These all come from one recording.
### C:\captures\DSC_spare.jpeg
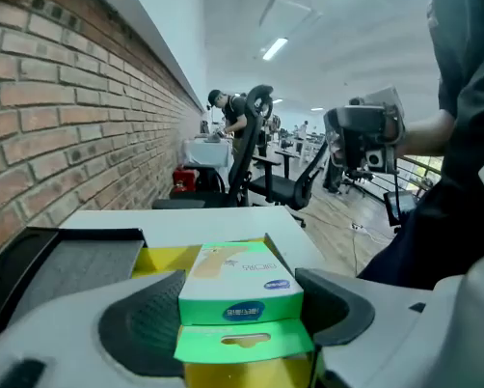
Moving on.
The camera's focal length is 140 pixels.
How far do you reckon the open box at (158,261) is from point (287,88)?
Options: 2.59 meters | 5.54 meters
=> 5.54 meters
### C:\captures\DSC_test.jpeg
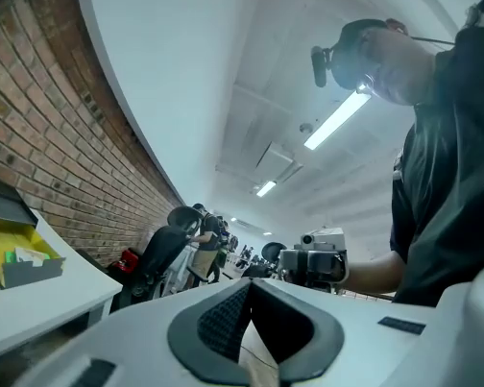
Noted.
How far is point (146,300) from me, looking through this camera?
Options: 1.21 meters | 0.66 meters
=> 0.66 meters
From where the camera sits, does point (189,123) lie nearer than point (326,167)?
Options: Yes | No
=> Yes
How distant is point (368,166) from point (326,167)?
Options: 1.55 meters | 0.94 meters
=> 0.94 meters
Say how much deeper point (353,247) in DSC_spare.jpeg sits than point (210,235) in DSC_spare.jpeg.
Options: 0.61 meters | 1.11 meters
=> 1.11 meters
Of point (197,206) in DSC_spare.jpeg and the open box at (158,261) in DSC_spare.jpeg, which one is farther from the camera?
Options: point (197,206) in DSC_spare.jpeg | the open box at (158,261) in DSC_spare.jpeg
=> point (197,206) in DSC_spare.jpeg
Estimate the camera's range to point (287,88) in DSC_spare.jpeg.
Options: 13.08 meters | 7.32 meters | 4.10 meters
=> 4.10 meters
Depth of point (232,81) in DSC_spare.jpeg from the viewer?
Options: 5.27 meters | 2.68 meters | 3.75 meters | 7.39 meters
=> 3.75 meters
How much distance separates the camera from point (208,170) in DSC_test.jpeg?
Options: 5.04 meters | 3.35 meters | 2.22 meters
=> 3.35 meters
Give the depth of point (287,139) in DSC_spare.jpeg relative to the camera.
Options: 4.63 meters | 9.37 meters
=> 4.63 meters
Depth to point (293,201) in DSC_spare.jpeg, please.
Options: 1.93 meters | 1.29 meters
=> 1.29 meters
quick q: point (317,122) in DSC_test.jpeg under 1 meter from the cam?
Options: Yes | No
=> No
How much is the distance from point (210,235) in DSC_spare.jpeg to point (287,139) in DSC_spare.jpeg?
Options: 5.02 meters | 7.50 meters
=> 5.02 meters
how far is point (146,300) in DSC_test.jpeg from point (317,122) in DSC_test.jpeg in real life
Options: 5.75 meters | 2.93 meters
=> 2.93 meters
